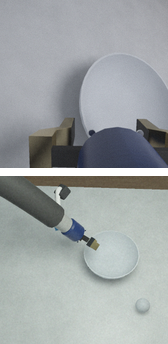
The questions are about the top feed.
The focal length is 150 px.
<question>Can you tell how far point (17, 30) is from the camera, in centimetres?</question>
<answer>24.9 cm.</answer>
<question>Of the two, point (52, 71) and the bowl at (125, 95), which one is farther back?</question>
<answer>The bowl at (125, 95).</answer>
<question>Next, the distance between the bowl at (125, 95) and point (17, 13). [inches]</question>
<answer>9.7 in.</answer>
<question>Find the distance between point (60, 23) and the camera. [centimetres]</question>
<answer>28.8 cm.</answer>
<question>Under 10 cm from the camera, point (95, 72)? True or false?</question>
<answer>False.</answer>
